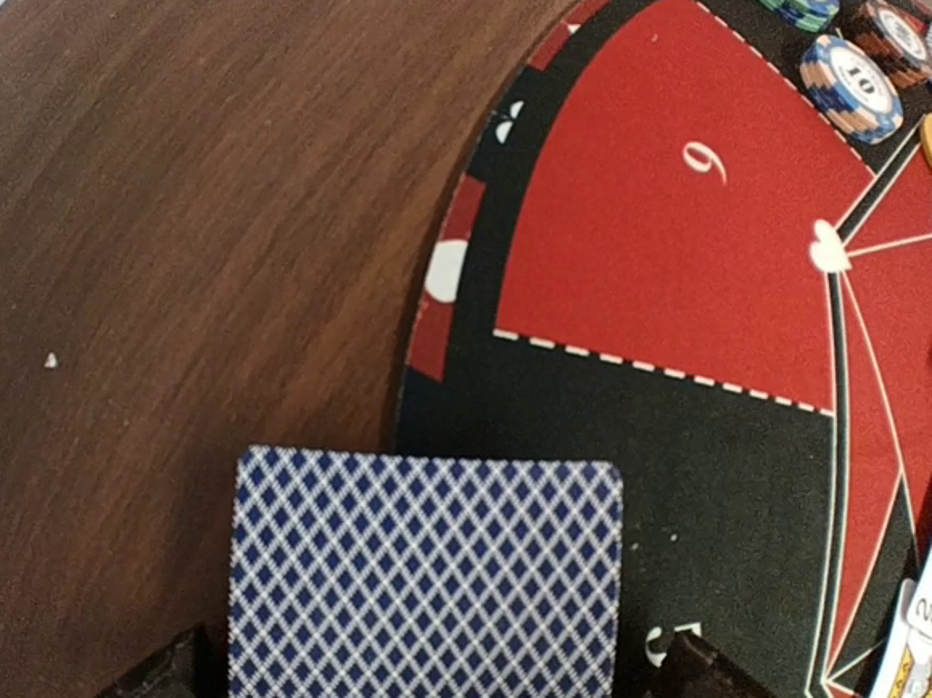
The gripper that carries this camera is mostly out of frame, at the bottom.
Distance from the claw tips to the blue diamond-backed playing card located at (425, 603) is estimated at 2.6 cm.
